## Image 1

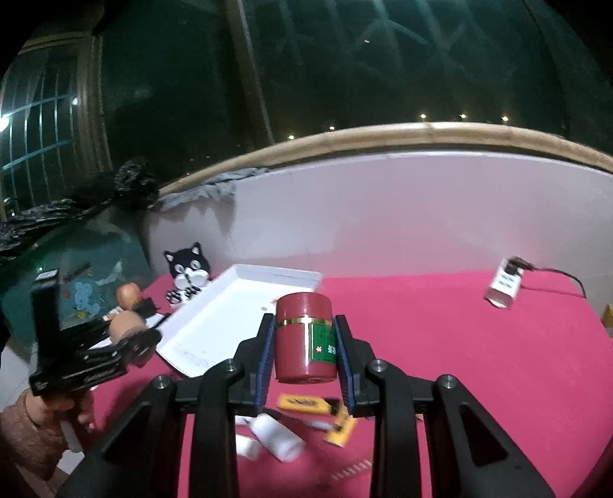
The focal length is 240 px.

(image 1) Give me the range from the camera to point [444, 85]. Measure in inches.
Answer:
16.1
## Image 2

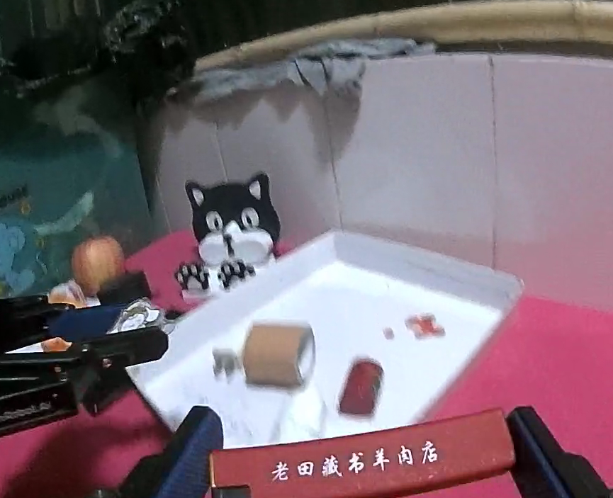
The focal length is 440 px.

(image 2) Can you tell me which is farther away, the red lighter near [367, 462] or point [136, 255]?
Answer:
point [136, 255]
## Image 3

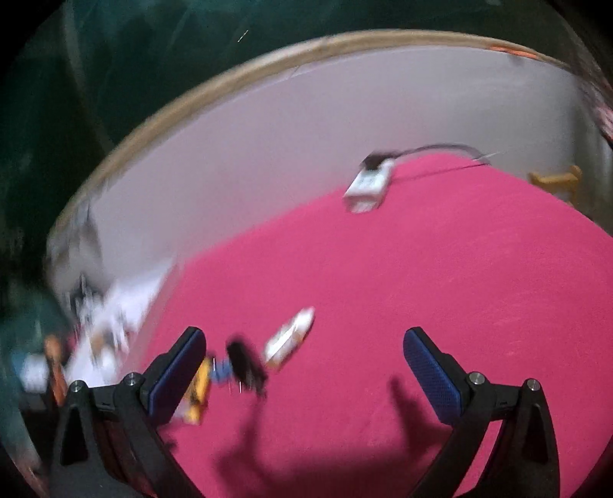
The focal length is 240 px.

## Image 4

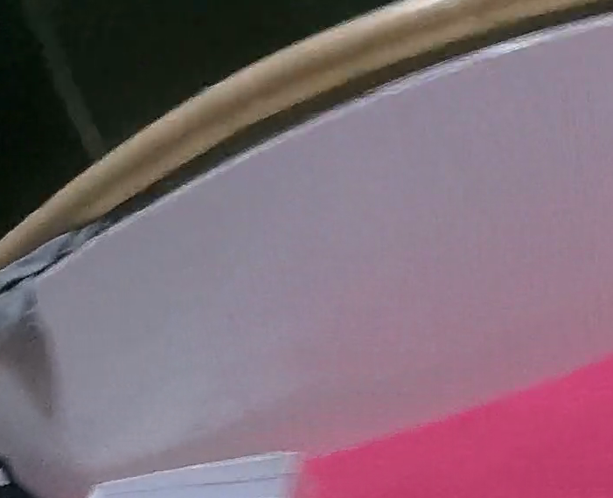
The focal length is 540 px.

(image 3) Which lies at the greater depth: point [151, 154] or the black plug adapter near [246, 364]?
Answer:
point [151, 154]
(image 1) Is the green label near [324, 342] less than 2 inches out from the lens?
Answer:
No
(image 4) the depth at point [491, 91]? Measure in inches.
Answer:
13.5
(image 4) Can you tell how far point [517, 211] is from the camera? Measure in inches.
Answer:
14.1
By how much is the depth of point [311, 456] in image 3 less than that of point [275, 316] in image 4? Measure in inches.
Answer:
11.5
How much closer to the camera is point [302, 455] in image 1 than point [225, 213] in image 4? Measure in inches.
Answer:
7.8
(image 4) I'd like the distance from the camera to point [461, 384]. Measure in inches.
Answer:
15.7
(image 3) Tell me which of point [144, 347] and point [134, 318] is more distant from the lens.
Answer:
point [134, 318]
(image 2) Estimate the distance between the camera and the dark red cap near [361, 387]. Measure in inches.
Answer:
12.3
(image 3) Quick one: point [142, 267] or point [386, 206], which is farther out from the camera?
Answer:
point [142, 267]
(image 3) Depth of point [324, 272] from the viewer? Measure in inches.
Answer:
10.5
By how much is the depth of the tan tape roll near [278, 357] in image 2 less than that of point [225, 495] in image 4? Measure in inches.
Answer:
3.3
